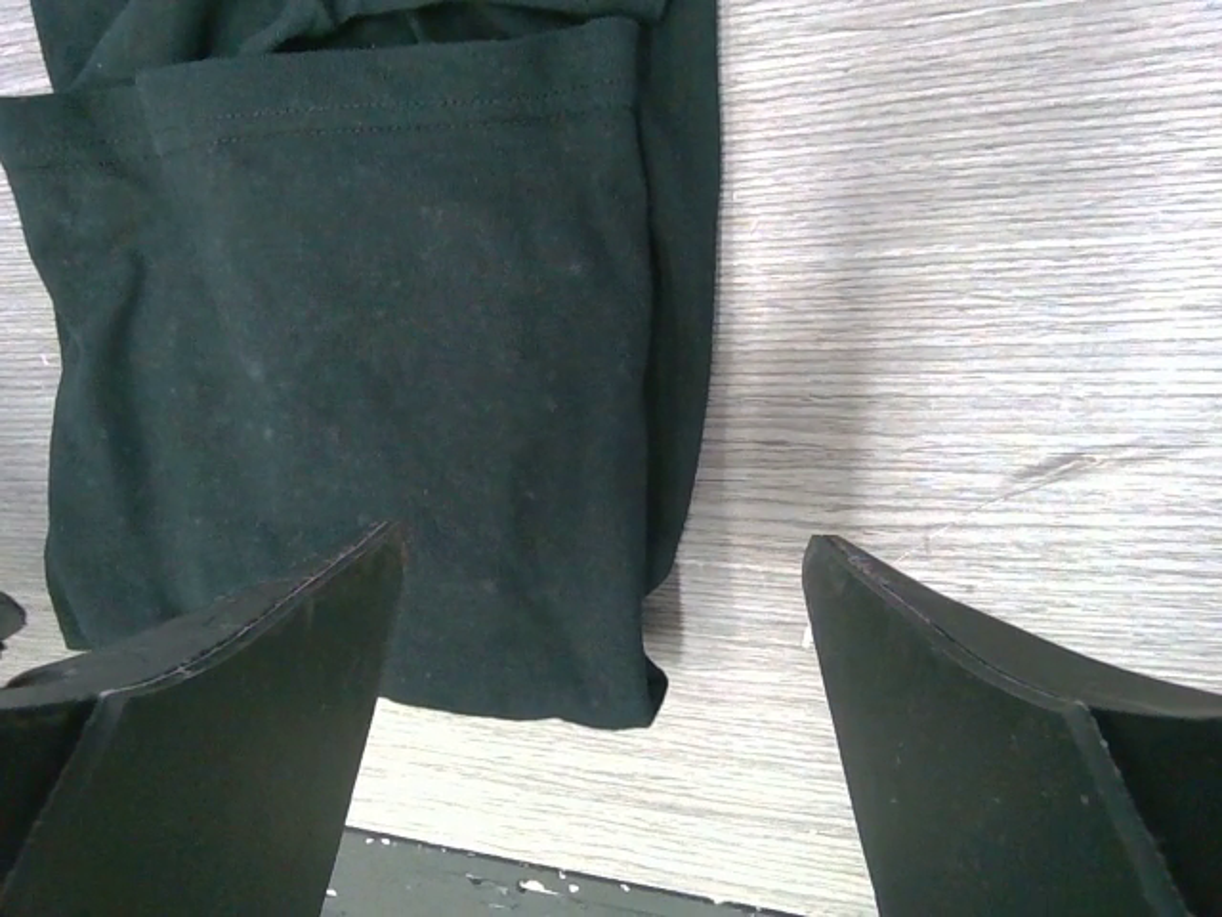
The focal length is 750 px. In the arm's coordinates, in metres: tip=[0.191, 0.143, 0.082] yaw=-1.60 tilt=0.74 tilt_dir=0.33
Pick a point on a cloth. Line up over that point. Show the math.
Cloth: at (375, 256)
Going straight down, the gripper lands at: (669, 485)
Error right in the picture ≈ -0.079 m
Error up in the picture ≈ 0.060 m
Picture right, in the arm's axes = (cos(yaw), sin(yaw)) = (cos(-1.60), sin(-1.60)) = (-0.029, -1.000)
Picture up, in the arm's axes = (-sin(yaw), cos(yaw)) = (1.000, -0.029)
Move = error right · picture right + error up · picture up = -0.079 · (-0.029, -1.000) + 0.060 · (1.000, -0.029) = (0.062, 0.077) m
New position = tip + move = (0.191, 0.143) + (0.062, 0.077) = (0.253, 0.220) m
Distance to move = √(0.062² + 0.077²) = 0.099 m
Lined up before the move (within 0.02 m)? 0.099 ≥ 0.02, so no
